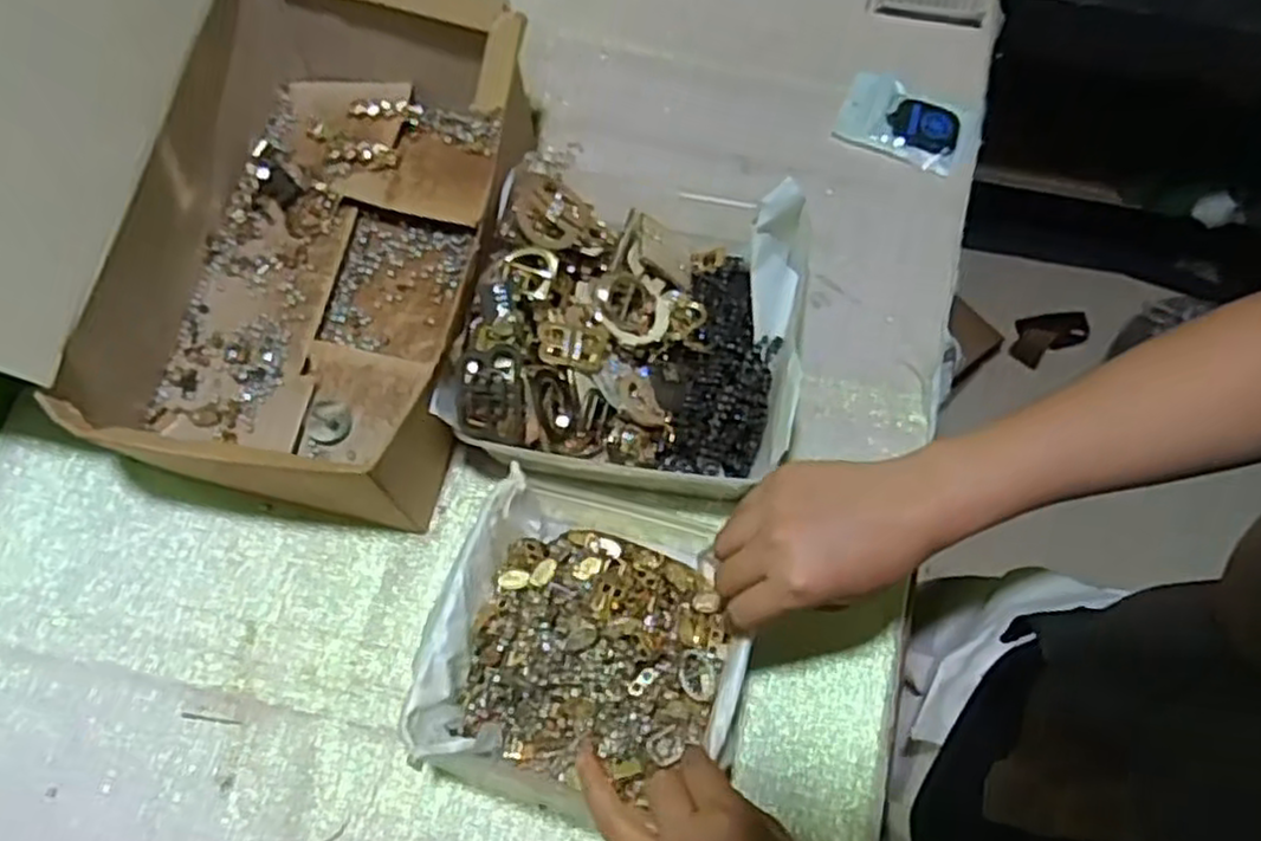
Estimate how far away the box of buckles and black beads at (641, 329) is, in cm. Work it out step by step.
Endpoints: (437, 383), (794, 421)
Actual size ≈ 22.8 cm
Apparent size = √((794 − 437)² + (421 − 383)²) = 359 px
Focal length ≈ 850 px
Depth = focal length × actual size ÷ apparent size = 850 × 22.8 ÷ 359 = 54.0 cm
